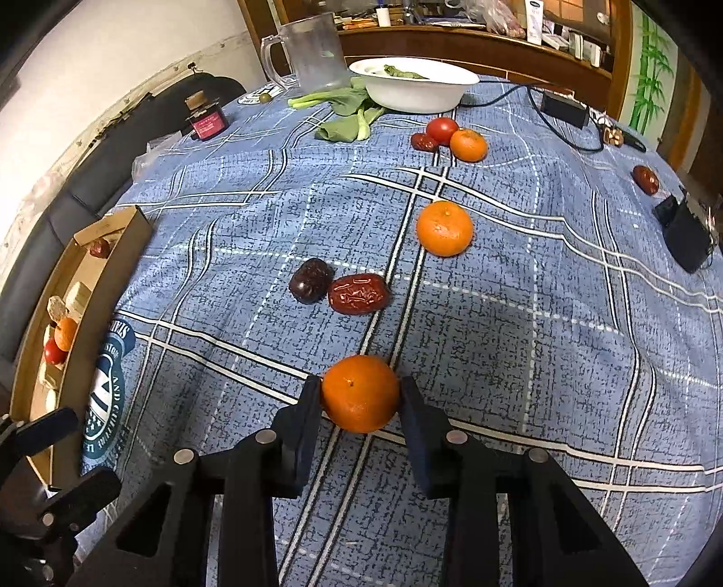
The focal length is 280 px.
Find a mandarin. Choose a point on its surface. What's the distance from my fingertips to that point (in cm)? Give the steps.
Where the fingertips would meet: at (359, 388), depth ≈ 12.9 cm
Mandarin: at (360, 393), depth ≈ 10.3 cm
Ahead = object depth − fingertip depth = 10.3 − 12.9 = -2.6 cm
Right of the fingertips ≈ 0.0 cm
Down from the fingertips ≈ -0.5 cm
Total distance = √(ahead² + right² + down²) = √((-2.6)² + 0.0² + (-0.5)²) = 2.6 cm
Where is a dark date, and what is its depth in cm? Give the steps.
Pixel: (311, 280)
Opposite edges: (300, 302), (321, 260)
Apparent size = √((321 − 300)² + (302 − 260)²) = 47 px
Physical size ≈ 2.7 cm
Depth = focal length × physical size / apparent size = 280 × 2.7 / 47 = 16.1 cm
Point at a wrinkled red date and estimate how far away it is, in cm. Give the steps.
Pixel: (359, 294)
Opposite edges: (328, 299), (390, 289)
Apparent size = √((390 − 328)² + (299 − 289)²) = 63 px
Physical size ≈ 3.2 cm
Depth = focal length × physical size / apparent size = 280 × 3.2 / 63 = 14.2 cm
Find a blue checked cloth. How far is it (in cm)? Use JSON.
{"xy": [520, 325], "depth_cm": 12.9}
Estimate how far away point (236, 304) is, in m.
0.167
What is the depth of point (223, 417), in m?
0.133
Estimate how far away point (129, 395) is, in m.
0.148
